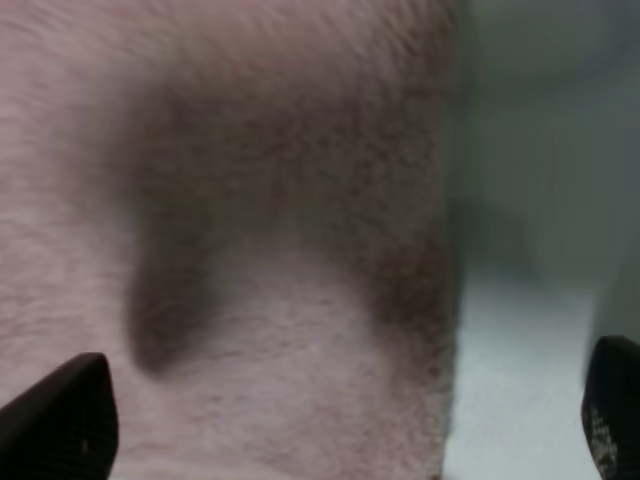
What's the camera's distance to pixel 447,14? 4.0 inches
Looking at this photo, what's the depth of pixel 28,111? 4.7 inches
Between pixel 338,251 and pixel 583,40, which is nearer the lens? pixel 583,40
